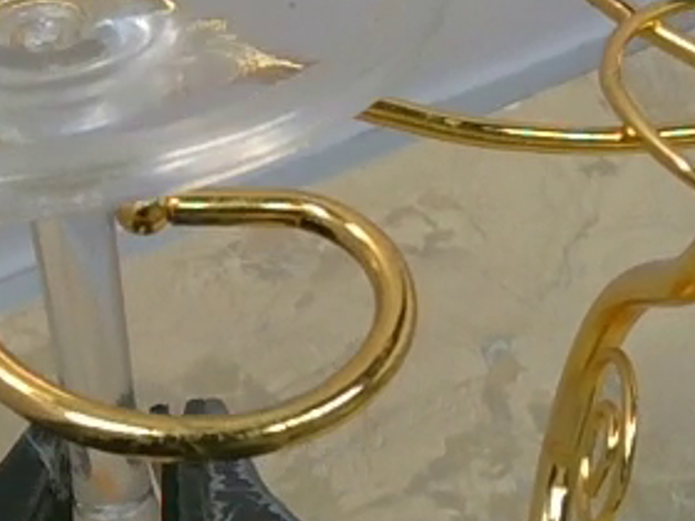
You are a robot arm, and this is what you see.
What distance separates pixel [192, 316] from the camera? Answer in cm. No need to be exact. About 53 cm from the camera.
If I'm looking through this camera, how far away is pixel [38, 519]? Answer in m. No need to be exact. Around 0.10 m.
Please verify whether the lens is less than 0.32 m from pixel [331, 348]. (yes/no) No
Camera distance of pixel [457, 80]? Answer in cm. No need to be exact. I'd say 68 cm.
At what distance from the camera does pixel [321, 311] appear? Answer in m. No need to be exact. 0.54 m from the camera.
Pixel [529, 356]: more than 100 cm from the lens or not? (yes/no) No
